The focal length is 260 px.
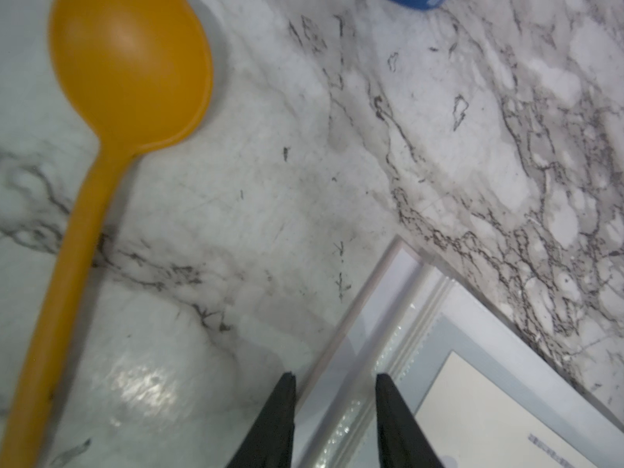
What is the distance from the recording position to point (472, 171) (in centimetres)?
11.1

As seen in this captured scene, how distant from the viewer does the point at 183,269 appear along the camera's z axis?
86 mm

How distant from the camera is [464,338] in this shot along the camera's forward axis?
0.326 ft

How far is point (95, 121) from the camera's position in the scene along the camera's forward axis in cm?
7.8

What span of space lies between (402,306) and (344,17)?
4.10 inches

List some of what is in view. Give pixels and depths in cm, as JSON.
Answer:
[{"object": "orange spoon", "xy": [89, 211], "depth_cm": 7.5}]

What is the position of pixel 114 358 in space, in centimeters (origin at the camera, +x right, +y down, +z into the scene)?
(-5.8, 3.4, 8.1)

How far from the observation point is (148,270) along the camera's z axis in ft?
0.274

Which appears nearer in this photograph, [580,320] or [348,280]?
[348,280]

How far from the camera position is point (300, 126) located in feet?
0.309

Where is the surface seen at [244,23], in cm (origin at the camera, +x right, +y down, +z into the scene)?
(-2.2, -6.5, 9.0)

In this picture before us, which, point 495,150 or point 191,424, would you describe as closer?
point 191,424

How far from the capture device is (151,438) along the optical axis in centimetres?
8.3

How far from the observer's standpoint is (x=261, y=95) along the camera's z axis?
91mm

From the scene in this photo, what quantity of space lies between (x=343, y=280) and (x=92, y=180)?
8.0 centimetres

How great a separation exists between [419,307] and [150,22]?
12.0 cm

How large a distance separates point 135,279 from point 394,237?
0.089 meters

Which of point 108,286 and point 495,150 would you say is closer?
point 108,286
